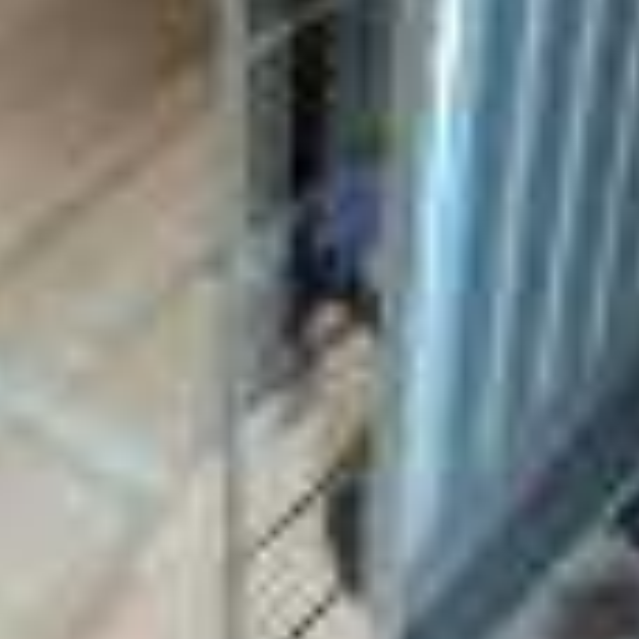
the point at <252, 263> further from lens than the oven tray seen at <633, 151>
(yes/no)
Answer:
Yes.
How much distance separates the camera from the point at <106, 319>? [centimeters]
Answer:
Approx. 33.7 cm.
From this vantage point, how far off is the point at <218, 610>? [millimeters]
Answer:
Approx. 432 mm.
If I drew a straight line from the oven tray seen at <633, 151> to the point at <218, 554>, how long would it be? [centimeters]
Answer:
Approx. 17.6 cm.
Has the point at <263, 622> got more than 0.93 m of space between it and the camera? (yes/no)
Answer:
No.
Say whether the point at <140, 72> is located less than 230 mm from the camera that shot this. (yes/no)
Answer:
No.
